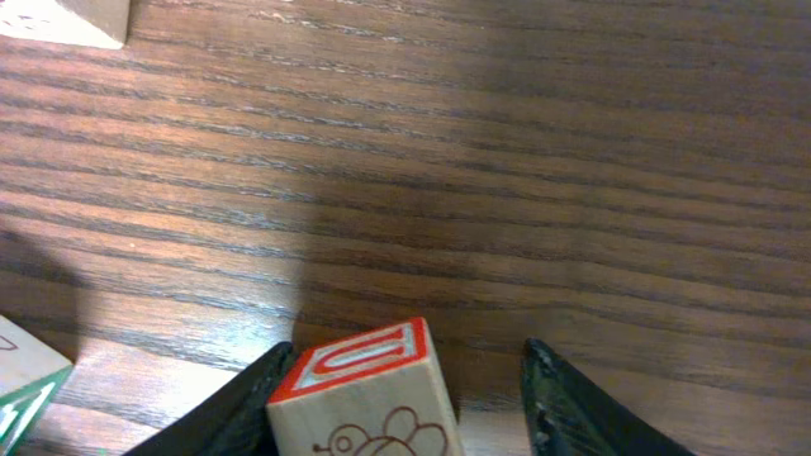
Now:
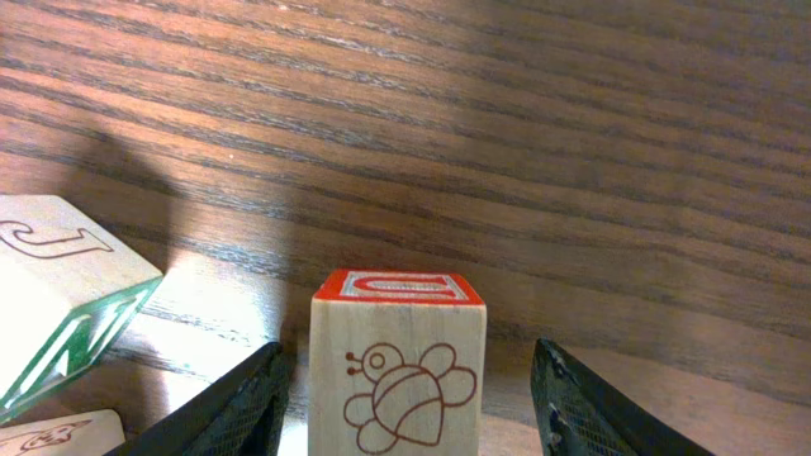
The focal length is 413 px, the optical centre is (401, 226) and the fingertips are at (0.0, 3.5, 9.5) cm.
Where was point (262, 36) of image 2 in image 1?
[154, 129]
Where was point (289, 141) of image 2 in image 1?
[186, 226]
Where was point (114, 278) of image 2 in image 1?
[9, 379]
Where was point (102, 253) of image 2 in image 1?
[2, 353]
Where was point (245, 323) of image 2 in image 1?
[157, 407]
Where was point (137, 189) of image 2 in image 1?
[44, 282]
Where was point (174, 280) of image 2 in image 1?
[84, 368]
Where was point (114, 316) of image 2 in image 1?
[15, 413]
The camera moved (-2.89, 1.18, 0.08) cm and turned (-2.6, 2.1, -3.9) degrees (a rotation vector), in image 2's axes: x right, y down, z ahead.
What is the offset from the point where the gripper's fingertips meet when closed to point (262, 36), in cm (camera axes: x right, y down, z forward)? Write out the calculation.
Same point in image 1: (154, 129)
Lens distortion: small
Without the rotation = (154, 129) rotated by (2.6, -2.1, 3.9) degrees = (138, 89)
Shift in x = 138 - 262 = -124 px
Pixels from centre = 138 - 401 = -263 px
Depth = (focal length * move right - pixels from centre * move ahead) / shift = (413 * (-2.89) - (-263) * 0.08) / (-124) = (-1193.57 - (-21.04)) / (-124) = -1172.53 / (-124) = 9.5 cm
Right of the camera = (x - centre x) * depth / focal length = (262 - 401) * 9.5 / 413 = -3.2 cm
Down from the camera = (y - centre y) * depth / focal length = (36 - 226) * 9.5 / 413 = -4.4 cm
From the fingertips = (right, down, depth) - fingertips = (-3.2, -4.4, 9.5) - (0.0, 3.5, 9.5) = (-3.2, -7.9, 0.0) cm
Between the fingers? no
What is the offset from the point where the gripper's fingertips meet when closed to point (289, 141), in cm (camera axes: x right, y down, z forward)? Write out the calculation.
Same point in image 1: (186, 226)
Lens distortion: small
Without the rotation = (186, 226) rotated by (2.6, -2.1, 3.9) degrees = (167, 192)
Shift in x = 167 - 289 = -122 px
Pixels from centre = 167 - 401 = -234 px
Depth = (focal length * move right - pixels from centre * move ahead) / shift = (413 * (-2.89) - (-234) * 0.08) / (-122) = (-1193.57 - (-18.72)) / (-122) = -1174.85 / (-122) = 9.6 cm
Right of the camera = (x - centre x) * depth / focal length = (289 - 401) * 9.6 / 413 = -2.6 cm
Down from the camera = (y - centre y) * depth / focal length = (141 - 226) * 9.6 / 413 = -2.0 cm
From the fingertips = (right, down, depth) - fingertips = (-2.6, -2.0, 9.6) - (0.0, 3.5, 9.5) = (-2.6, -5.5, 0.1) cm
Between the fingers? no
